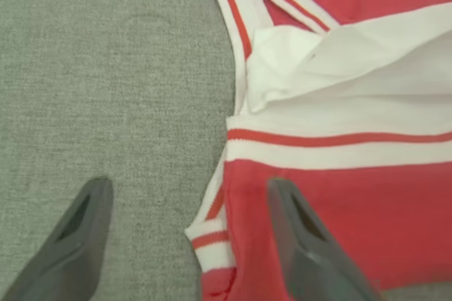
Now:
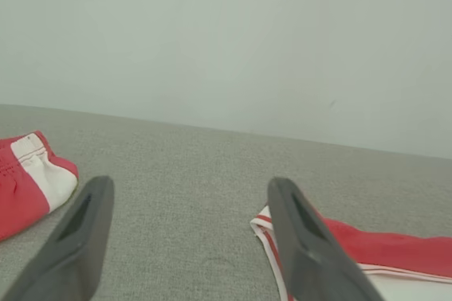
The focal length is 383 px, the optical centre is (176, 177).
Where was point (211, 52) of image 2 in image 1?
out of view
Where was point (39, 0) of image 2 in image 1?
out of view
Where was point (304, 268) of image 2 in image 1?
on the gripper
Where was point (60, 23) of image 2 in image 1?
out of view
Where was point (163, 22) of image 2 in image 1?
out of view
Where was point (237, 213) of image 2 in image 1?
out of view
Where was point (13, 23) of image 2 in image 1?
out of view
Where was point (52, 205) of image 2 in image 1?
out of view
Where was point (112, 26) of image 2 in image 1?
out of view
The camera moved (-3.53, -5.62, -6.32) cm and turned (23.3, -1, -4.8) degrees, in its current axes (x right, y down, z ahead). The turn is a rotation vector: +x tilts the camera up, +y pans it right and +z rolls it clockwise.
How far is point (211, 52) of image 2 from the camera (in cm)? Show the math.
In image 1: out of view, so can't triangulate
Estimated depth ~ 59.0 cm
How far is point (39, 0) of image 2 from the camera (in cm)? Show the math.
In image 1: out of view, so can't triangulate
Estimated depth ~ 56.3 cm
